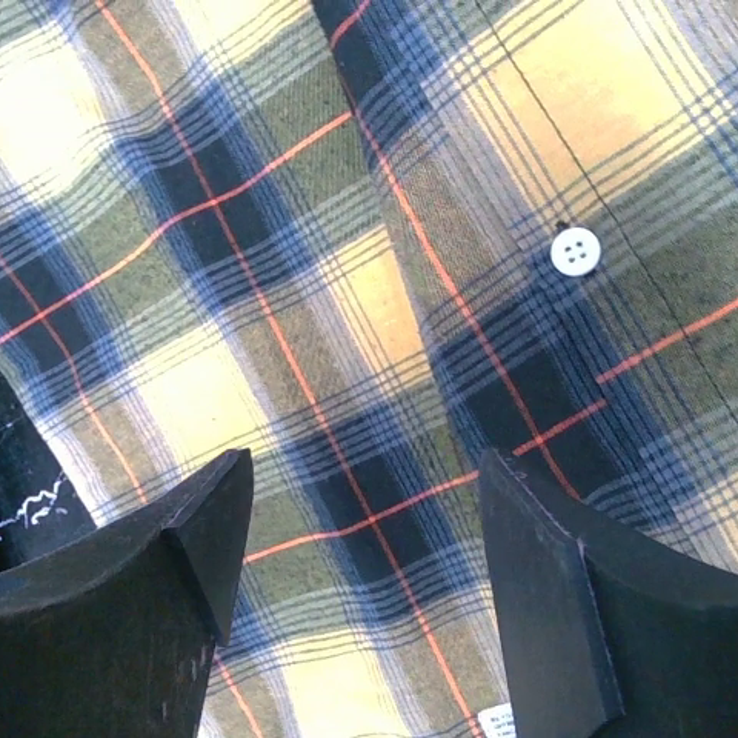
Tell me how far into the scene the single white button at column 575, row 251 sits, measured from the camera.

About 173 millimeters from the camera.

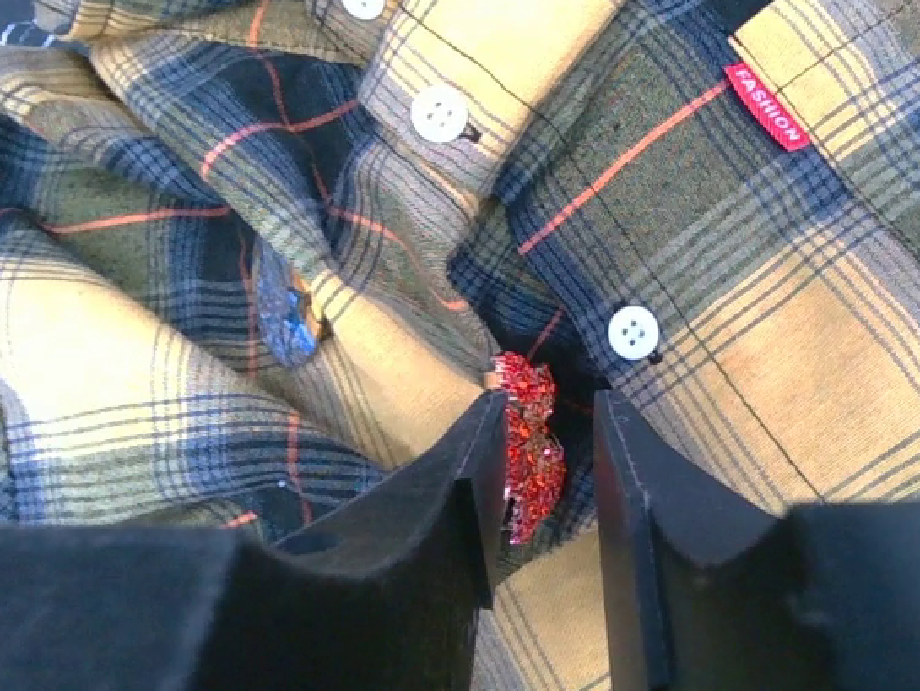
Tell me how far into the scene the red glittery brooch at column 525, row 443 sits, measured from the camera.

About 176 millimeters from the camera.

